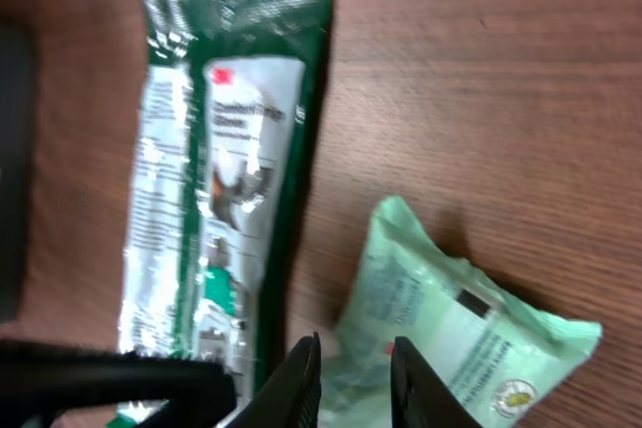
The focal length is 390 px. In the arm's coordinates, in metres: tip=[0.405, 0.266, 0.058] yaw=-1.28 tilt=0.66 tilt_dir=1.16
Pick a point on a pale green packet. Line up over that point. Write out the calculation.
Pale green packet: at (503, 350)
Going straight down, the gripper lands at: (417, 314)
Gap right in the image ≈ 0.027 m
Gap up in the image ≈ -0.007 m
Image right, in the arm's axes = (cos(yaw), sin(yaw)) = (cos(-1.28), sin(-1.28)) = (0.287, -0.958)
Image up, in the arm's axes = (-sin(yaw), cos(yaw)) = (0.958, 0.287)
Move = gap right × image right + gap up × image up = 0.027 × (0.287, -0.958) + (-0.007) × (0.958, 0.287) = (0.001, -0.028) m
New position = tip + move = (0.405, 0.266) + (0.001, -0.028) = (0.406, 0.238) m
Length of the move = √(0.001² + (-0.028)²) = 0.028 m
Lined up to begin with (within 0.02 m)? 0.028 ≥ 0.02, so no
